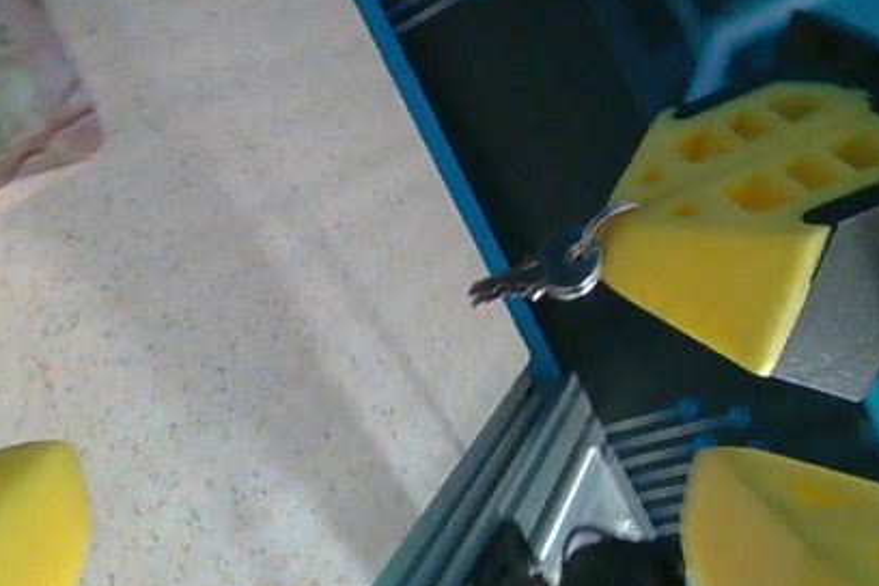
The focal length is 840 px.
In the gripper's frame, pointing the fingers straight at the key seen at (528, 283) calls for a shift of 0.030 m to the right and 0.027 m down.
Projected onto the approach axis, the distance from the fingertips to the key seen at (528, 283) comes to 0.080 m.
